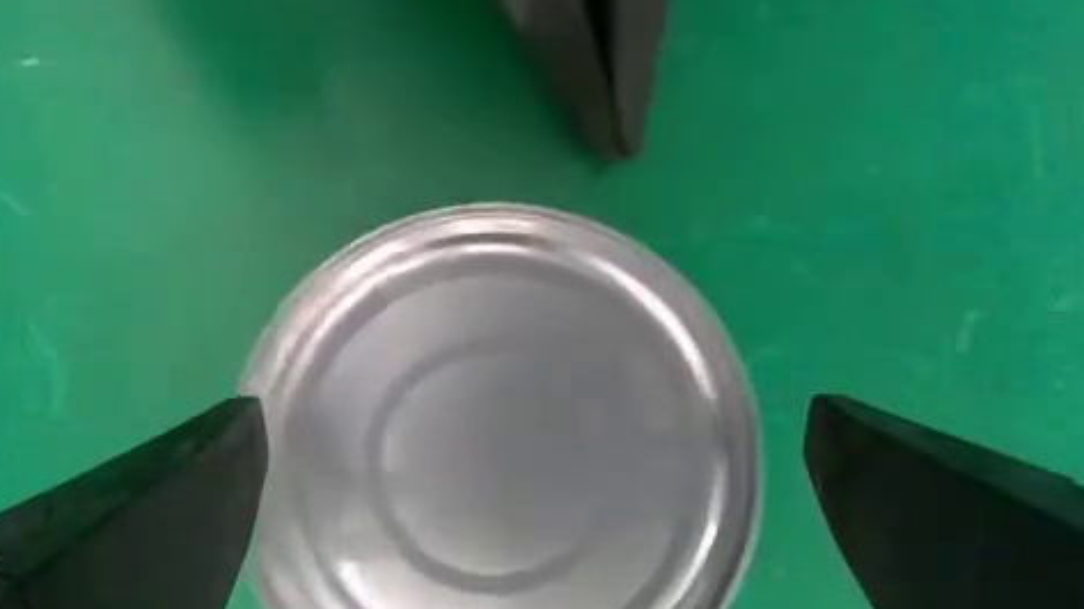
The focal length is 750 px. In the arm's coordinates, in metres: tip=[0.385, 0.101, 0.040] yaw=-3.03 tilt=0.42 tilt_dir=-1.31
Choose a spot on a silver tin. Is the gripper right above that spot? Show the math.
Silver tin: pixel (509, 523)
Spot straight below the gripper: (533, 412)
Error right in the image: about -0.004 m
Error up in the image: about -0.019 m
Image right, in the arm's axes = (cos(yaw), sin(yaw)) = (cos(-3.03), sin(-3.03)) = (-0.994, -0.111)
Image up, in the arm's axes = (-sin(yaw), cos(yaw)) = (0.111, -0.994)
Move = error right * image right + error up * image up = -0.004 * (-0.994, -0.111) + (-0.019) * (0.111, -0.994) = (0.002, 0.019) m
Goal = tip + move = (0.385, 0.101) + (0.002, 0.019) = (0.387, 0.120) m
Distance to move = sqrt(0.002^2 + 0.019^2) = 0.019 m
Lined up (within 0.02 m)? 0.019 < 0.02, so yes
